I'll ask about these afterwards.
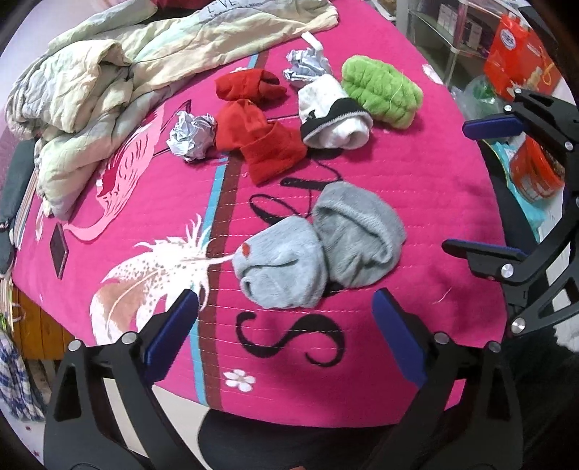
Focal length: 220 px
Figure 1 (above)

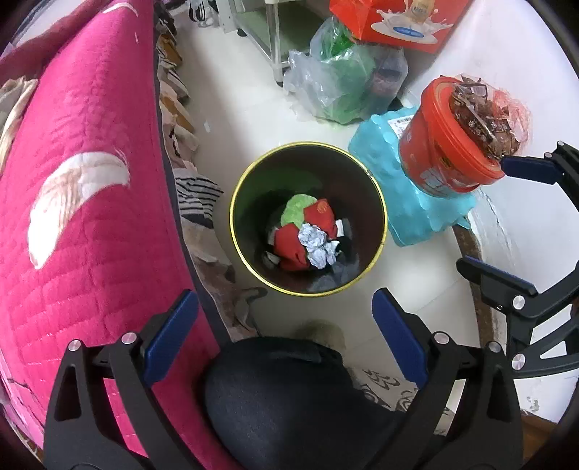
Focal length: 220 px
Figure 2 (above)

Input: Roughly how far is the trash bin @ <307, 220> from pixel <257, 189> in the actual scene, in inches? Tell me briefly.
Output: ~5 inches
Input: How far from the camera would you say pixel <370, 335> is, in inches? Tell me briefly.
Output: The camera is 20 inches from pixel <370, 335>.
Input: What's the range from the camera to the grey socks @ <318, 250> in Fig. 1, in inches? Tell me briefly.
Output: Estimated at 6 inches.
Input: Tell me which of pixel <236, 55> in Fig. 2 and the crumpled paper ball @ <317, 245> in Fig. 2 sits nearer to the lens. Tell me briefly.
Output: The crumpled paper ball @ <317, 245> in Fig. 2 is nearer the lens.
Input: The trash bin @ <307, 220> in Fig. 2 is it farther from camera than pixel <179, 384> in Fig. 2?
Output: Yes.
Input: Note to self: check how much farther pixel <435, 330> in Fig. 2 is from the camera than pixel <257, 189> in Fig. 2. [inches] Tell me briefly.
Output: 4 inches farther.
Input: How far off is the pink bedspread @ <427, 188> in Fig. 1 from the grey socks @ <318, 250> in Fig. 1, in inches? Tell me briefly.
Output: About 5 inches.
